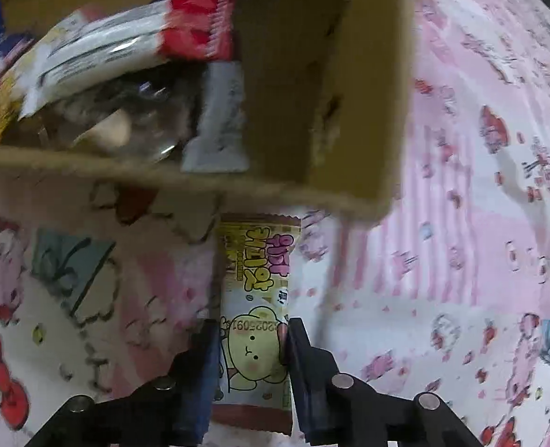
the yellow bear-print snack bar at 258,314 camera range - 11.1 cm.
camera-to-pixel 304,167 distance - 12.9 cm.
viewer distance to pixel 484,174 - 14.4 cm.
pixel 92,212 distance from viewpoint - 12.4 cm.
